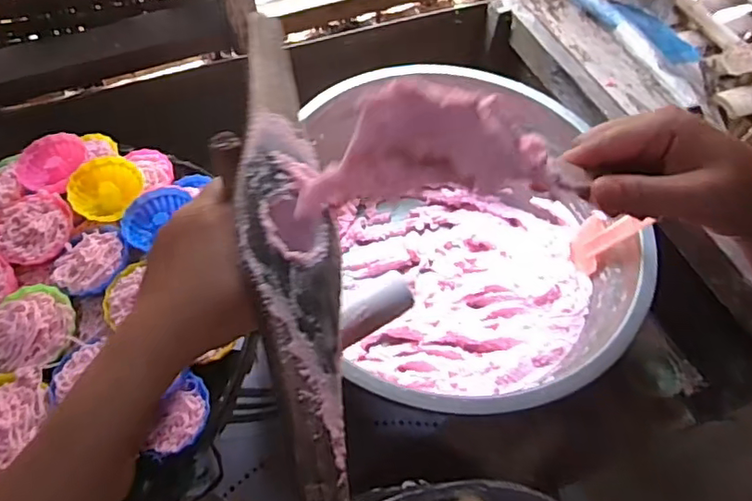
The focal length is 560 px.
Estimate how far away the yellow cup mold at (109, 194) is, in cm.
49.5
